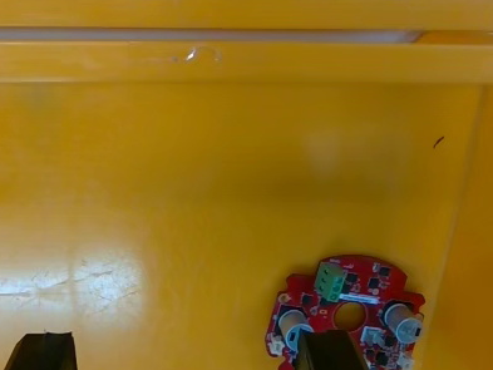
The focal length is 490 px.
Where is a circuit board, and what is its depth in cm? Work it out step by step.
Location: (386, 329)
Endpoints: (269, 321), (421, 318)
Size in the image = sqrt((421 - 269)^2 + (321 - 318)^2) = 152 px
Real size: about 8.4 cm
Distance from the camera = focal length * real size / size in the image = 490 * 8.4 / 152 = 27.1 cm
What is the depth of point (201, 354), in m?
0.29
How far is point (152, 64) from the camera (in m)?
0.17
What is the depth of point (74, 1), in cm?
16.0
